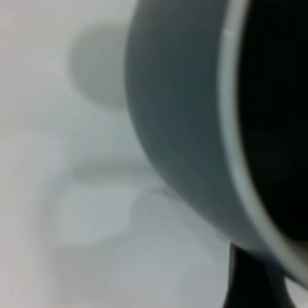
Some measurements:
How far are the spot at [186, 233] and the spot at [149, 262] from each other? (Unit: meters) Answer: 0.020
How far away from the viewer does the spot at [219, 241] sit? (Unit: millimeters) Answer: 172
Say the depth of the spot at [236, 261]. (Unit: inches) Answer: 4.1
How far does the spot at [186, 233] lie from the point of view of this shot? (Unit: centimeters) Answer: 16.9
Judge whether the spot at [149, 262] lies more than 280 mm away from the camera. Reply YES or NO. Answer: NO
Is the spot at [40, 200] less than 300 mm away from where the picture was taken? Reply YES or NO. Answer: YES
